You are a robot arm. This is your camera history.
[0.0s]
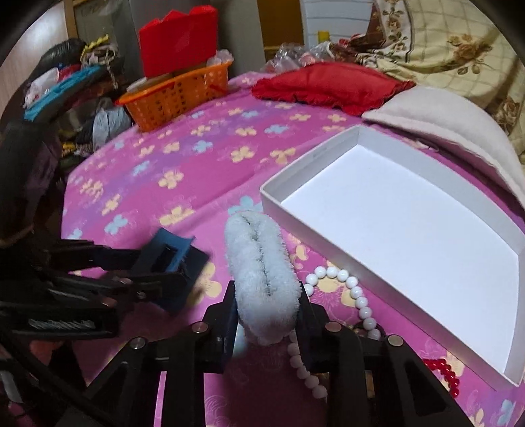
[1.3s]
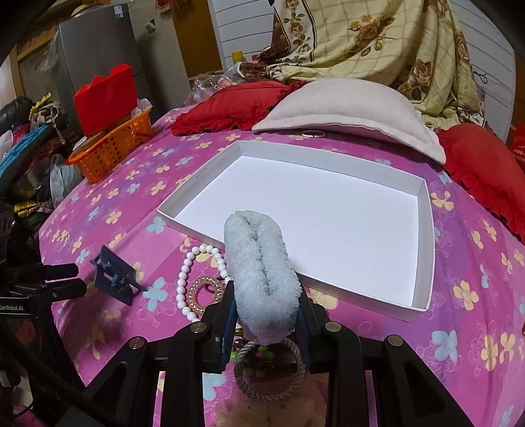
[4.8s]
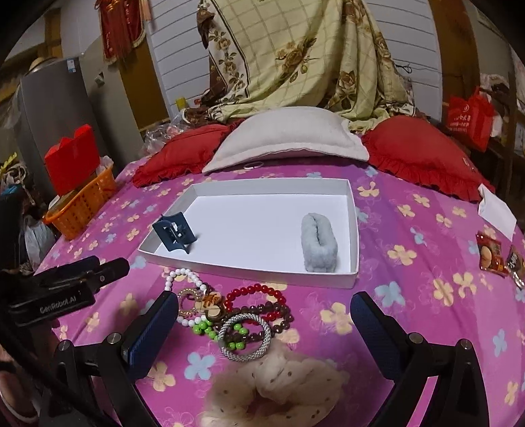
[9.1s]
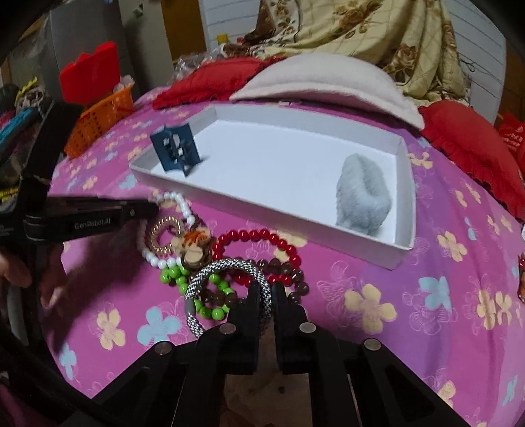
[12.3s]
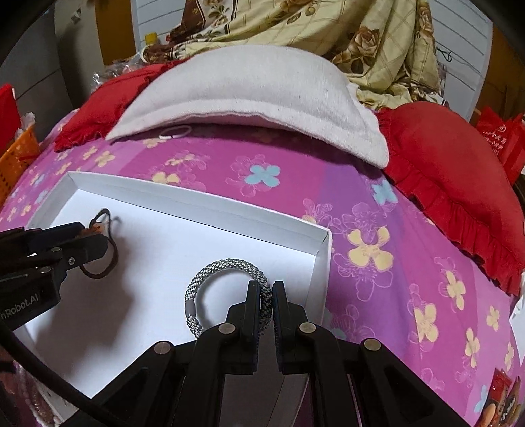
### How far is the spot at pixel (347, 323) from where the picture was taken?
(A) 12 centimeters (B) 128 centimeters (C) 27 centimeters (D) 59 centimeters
(A)

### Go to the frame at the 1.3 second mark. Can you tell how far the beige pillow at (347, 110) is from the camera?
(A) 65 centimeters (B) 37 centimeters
(B)

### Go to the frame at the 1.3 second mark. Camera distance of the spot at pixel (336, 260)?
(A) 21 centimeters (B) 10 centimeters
(A)

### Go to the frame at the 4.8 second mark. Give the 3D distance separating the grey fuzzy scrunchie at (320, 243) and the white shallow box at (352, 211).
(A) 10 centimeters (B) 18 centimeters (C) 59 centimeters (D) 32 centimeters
(A)

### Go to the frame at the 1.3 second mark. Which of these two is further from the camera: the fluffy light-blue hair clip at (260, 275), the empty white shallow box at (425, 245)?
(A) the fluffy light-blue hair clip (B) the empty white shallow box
(B)

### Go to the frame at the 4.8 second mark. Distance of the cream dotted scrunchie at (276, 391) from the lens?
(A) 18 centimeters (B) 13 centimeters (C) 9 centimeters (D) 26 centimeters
(B)

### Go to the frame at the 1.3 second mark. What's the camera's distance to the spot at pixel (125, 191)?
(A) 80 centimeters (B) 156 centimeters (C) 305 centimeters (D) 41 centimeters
(D)

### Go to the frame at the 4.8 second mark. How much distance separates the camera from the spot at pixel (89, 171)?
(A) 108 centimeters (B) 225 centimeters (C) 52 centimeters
(C)

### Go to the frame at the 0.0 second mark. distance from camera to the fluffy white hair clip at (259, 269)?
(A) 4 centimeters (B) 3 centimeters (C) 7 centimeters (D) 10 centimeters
(D)

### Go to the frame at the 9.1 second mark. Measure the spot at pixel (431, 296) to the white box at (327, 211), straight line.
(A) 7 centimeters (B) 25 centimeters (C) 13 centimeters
(C)

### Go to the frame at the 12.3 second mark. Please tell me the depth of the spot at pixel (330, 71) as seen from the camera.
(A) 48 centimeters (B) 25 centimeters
(B)

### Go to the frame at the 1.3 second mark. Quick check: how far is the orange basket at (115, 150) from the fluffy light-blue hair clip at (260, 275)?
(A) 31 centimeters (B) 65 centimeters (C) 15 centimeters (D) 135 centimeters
(B)

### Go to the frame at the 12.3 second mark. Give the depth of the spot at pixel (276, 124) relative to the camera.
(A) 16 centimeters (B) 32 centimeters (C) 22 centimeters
(C)

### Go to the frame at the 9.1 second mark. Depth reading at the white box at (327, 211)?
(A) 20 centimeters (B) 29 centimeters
(A)

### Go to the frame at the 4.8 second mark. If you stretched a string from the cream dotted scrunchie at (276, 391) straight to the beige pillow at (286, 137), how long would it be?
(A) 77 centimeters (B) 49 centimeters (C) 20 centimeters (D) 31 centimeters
(B)

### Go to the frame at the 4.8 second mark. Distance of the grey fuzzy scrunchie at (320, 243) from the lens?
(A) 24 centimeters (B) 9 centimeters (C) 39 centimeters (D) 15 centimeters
(A)

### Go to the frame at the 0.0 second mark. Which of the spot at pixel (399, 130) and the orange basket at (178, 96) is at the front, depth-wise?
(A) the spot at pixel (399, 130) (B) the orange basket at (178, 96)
(A)

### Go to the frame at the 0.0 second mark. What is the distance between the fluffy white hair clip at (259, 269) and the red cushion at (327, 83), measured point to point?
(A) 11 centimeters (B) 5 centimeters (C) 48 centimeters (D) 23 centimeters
(C)

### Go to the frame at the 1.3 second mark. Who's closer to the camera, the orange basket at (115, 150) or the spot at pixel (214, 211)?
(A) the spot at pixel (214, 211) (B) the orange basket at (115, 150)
(A)

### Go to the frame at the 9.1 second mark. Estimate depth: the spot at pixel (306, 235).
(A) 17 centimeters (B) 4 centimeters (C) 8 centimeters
(A)

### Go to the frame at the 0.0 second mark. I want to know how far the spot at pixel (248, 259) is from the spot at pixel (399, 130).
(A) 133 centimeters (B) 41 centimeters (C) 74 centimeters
(B)

